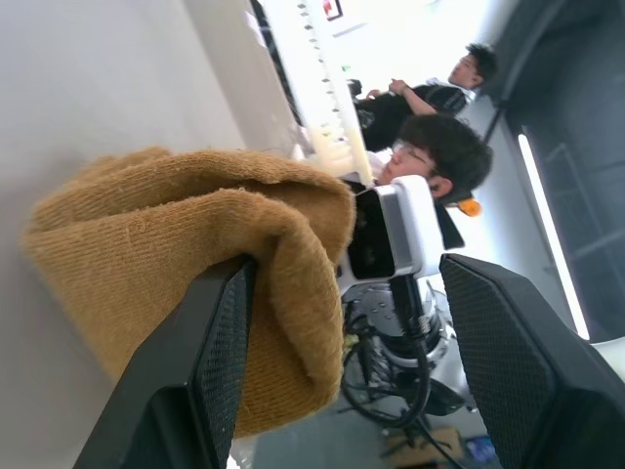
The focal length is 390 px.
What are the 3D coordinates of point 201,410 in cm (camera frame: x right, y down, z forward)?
(-1.8, 2.8, 6.2)

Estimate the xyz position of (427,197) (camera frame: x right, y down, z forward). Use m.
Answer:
(0.051, -0.017, 0.171)

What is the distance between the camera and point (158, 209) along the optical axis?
9.6 cm

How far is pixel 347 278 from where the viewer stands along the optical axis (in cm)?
20.1

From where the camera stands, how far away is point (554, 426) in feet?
0.197

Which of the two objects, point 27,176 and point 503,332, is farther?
point 27,176

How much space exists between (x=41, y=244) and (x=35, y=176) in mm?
39

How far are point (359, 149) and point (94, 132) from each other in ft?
0.890

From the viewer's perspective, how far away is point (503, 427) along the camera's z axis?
0.072 metres

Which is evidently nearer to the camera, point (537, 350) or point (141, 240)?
point (537, 350)

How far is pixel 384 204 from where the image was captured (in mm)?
169

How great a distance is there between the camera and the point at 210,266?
9.3cm

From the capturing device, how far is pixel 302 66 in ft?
1.187

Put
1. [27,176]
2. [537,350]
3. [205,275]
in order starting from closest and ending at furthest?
[537,350], [205,275], [27,176]

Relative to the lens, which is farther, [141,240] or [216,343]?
[141,240]

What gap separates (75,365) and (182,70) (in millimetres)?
220

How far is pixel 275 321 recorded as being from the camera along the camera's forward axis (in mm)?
98

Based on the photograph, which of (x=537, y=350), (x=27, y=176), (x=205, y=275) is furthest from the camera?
(x=27, y=176)

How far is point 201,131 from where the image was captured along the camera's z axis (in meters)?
0.273

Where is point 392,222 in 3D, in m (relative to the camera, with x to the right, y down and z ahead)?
(0.035, -0.006, 0.169)

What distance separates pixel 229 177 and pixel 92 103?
0.110m

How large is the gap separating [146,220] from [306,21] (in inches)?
12.11
